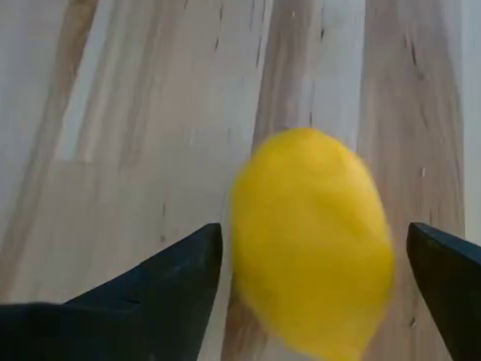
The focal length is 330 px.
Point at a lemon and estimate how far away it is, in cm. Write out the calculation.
Pixel: (310, 241)
Endpoints: (231, 247), (391, 242)
Apparent size = √((391 - 231)² + (247 - 242)²) = 160 px
Physical size ≈ 5.2 cm
Distance = focal length · physical size / apparent size = 330 · 5.2 / 160 = 10.7 cm
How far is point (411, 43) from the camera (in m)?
0.147
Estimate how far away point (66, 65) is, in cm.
15.4
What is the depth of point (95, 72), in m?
0.152
